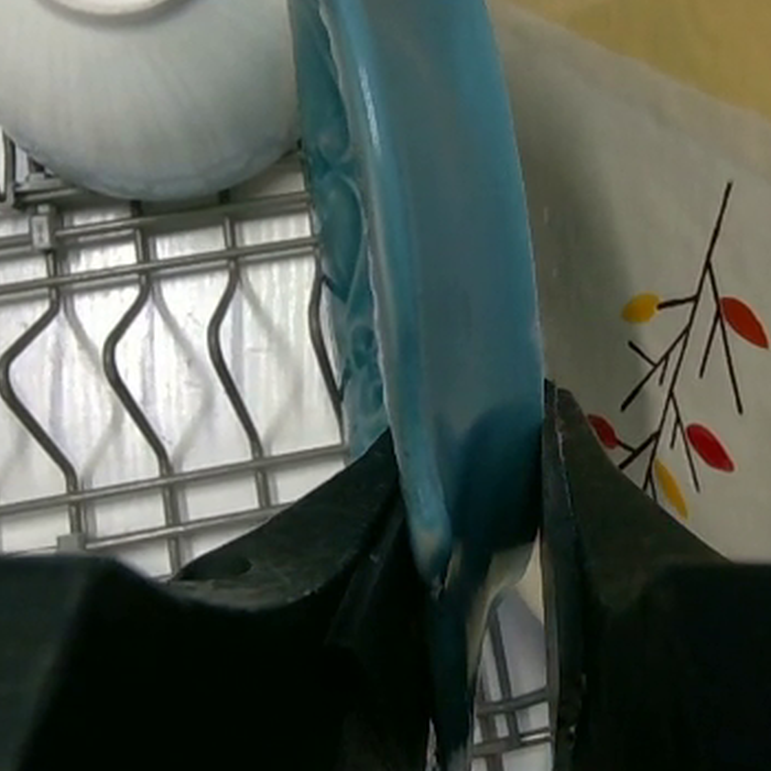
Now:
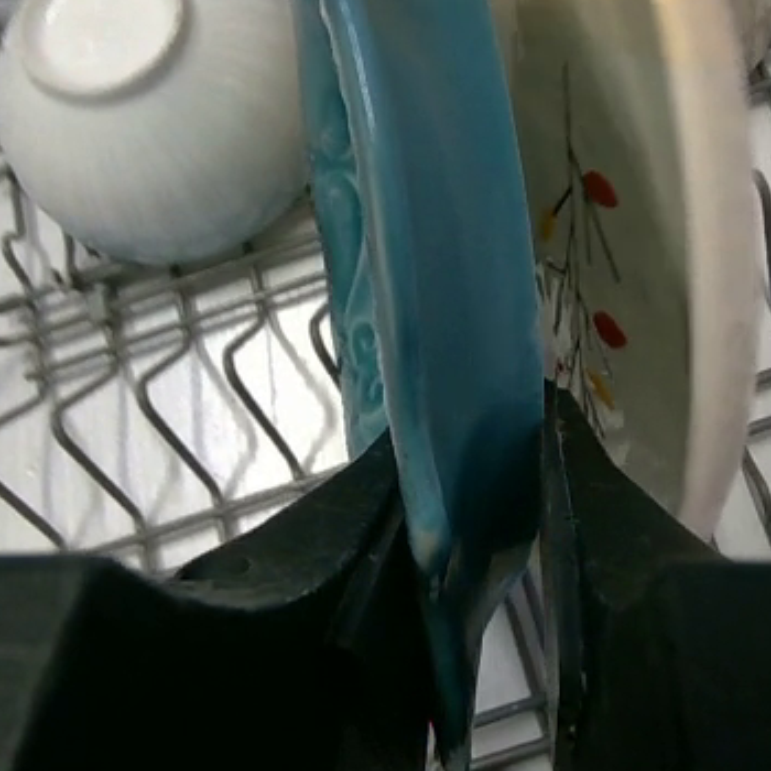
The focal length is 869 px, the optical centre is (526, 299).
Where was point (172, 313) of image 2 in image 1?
[128, 252]
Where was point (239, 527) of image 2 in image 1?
[190, 501]
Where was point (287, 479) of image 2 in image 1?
[247, 454]
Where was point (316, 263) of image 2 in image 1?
[299, 226]
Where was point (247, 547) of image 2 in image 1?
on the gripper
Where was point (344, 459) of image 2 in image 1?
[317, 444]
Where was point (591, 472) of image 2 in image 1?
on the gripper
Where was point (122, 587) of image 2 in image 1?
on the gripper
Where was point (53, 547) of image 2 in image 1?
out of view
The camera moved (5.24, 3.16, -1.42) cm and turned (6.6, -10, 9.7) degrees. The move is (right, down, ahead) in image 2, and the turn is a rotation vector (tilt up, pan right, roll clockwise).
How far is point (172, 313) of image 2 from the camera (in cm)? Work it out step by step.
In image 1: (128, 252)
Lens distortion: small
Without the rotation = (128, 252) rotated by (-6.6, 10, -9.7) degrees = (304, 403)
Disparity in x = 304 − 172 = 132 px
Pixels from centre = 304 − 526 = -222 px
Depth = (focal length × move right − pixels from centre × move ahead) ÷ disparity = (869 × 5.24 − (-222) × (-1.42)) ÷ 132 = (4553.56 − 315.24) ÷ 132 = 4238.32 ÷ 132 = 32.1 cm
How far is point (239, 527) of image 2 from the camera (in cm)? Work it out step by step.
In image 1: (190, 501)
Lens distortion: small
Without the rotation = (190, 501) rotated by (-6.6, 10, -9.7) degrees = (391, 639)
Disparity in x = 391 − 239 = 152 px
Pixels from centre = 391 − 526 = -135 px
Depth = (focal length × move right − pixels from centre × move ahead) ÷ disparity = (869 × 5.24 − (-135) × (-1.42)) ÷ 152 = (4553.56 − 191.7) ÷ 152 = 4361.86 ÷ 152 = 28.7 cm
